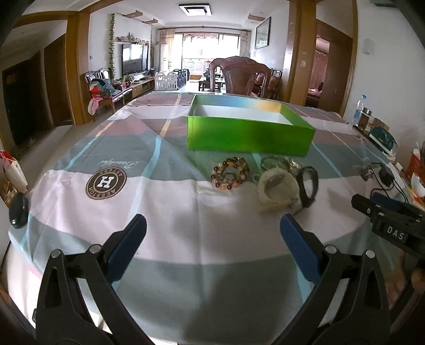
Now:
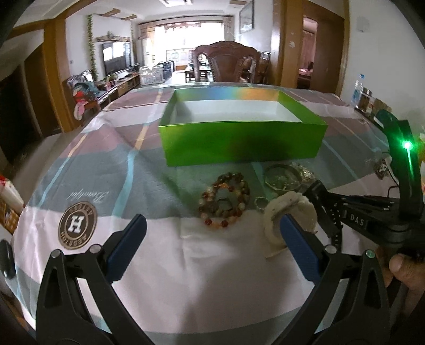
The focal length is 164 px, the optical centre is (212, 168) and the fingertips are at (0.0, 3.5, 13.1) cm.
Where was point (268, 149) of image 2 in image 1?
[265, 144]
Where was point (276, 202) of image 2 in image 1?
[267, 173]
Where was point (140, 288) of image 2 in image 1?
[160, 225]
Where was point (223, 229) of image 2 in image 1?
[228, 190]
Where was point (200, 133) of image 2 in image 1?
[215, 126]
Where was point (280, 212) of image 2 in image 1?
[270, 181]
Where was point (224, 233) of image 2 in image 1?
[229, 192]
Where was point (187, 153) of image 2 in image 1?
[204, 140]
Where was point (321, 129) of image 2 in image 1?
[309, 132]
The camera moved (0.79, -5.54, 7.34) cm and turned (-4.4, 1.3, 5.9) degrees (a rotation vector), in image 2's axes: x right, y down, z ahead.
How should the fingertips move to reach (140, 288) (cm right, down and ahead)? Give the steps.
Match in image 1: (160, 225)
Lens distortion: too large to triangulate
Depth ≈ 11.7 cm
Right of the camera ≈ -7.1 cm
Down from the camera ≈ 11.9 cm
Offset = (right, down, depth) - fingertips = (-7.1, 11.9, 11.7) - (0.0, 3.5, 13.1) = (-7.1, 8.4, -1.4) cm
Between the fingers? no
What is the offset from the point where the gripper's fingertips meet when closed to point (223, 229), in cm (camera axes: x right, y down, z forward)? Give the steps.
Match in image 1: (228, 190)
Lens distortion: small
With the camera's turn undone = (228, 190) rotated by (4.4, -1.3, -5.9) degrees = (226, 176)
Parallax in y = 176 - 229 = -53 px
Pixels from centre = 176 - 168 = 8 px
Depth = (focal length × move down - pixels from centre × move ahead) / parallax = (164 × (-5.54) - 8 × 7.34) / (-53) = (-908.56 - 58.72) / (-53) = -967.28 / (-53) = 18.3 cm
Right of the camera ≈ 1.2 cm
Down from the camera ≈ 7.2 cm
Offset = (right, down, depth) - fingertips = (1.2, 7.2, 18.3) - (0.0, 3.5, 13.1) = (1.2, 3.7, 5.2) cm
Between the fingers? no
